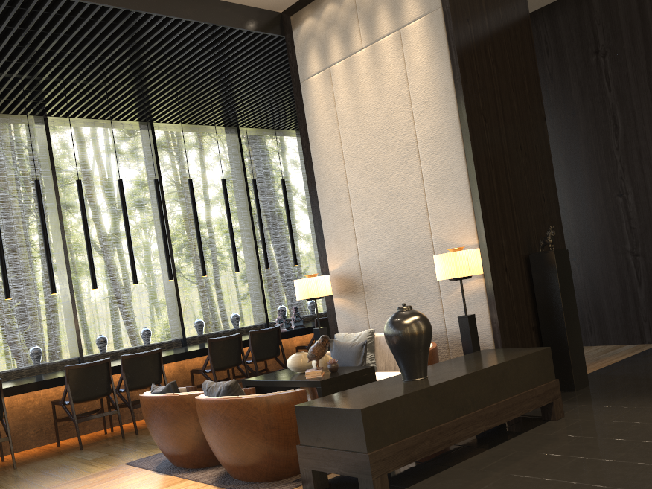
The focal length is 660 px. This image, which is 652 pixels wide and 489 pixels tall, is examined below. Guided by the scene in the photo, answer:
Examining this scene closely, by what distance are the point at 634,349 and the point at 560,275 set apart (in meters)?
2.38

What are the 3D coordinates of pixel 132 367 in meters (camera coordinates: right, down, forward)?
(-2.02, 1.28, 6.78)

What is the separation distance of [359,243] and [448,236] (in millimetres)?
1103

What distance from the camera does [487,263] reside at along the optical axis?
18.0ft

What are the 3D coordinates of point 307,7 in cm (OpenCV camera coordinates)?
(-19, -243, 694)

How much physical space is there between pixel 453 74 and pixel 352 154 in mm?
1364

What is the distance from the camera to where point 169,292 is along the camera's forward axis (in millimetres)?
9572

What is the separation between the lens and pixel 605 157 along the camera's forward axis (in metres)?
7.77

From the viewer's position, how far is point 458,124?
5631mm

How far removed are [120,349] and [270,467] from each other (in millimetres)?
5286

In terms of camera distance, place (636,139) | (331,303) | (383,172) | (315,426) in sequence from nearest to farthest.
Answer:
1. (315,426)
2. (383,172)
3. (331,303)
4. (636,139)

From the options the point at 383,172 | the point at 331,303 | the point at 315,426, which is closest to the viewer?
the point at 315,426

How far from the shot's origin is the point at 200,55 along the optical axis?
24.2ft

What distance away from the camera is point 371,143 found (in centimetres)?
640

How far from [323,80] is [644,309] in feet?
14.6

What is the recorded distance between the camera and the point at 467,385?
4.06 metres

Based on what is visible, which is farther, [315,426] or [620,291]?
[620,291]

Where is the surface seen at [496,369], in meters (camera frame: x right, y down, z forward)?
(1.12, 0.82, 4.28)

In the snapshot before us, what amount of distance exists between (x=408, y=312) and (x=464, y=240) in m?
1.69

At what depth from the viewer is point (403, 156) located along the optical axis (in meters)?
6.11

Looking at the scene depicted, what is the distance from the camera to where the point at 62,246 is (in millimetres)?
8481

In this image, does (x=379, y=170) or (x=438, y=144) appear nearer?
(x=438, y=144)

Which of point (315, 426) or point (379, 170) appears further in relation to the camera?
point (379, 170)
